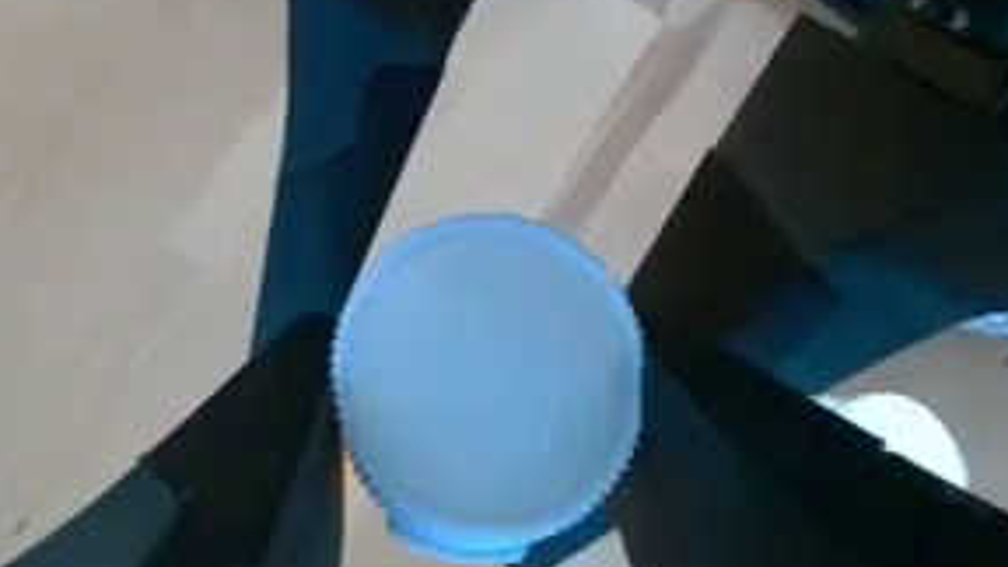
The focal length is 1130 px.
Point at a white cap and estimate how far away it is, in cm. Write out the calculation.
Position in the image: (488, 337)
Opposite edges: (488, 218), (488, 561)
Size in pixels = 561 - 218 = 343 px
Physical size ≈ 2.8 cm
Distance = focal length * physical size / size in pixels = 1130 * 2.8 / 343 = 9.2 cm
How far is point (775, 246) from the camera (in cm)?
12.5
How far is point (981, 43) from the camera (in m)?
0.112
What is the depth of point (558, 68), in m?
0.401
